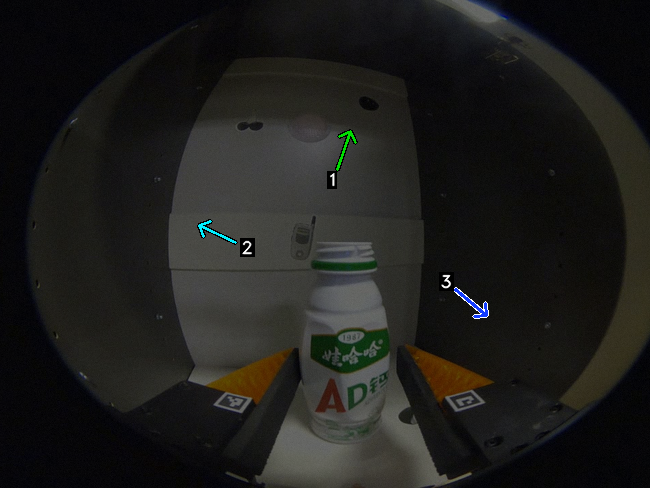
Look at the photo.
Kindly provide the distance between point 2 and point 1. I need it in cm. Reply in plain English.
Point 2 and point 1 are 27.5 centimetres apart.

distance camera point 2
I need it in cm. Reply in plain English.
The distance from the camera to point 2 comes out to 25.9 centimetres.

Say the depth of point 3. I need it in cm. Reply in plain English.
The depth of point 3 is 19.3 centimetres.

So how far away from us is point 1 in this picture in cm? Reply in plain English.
The distance from the camera to point 1 comes out to 30.2 centimetres.

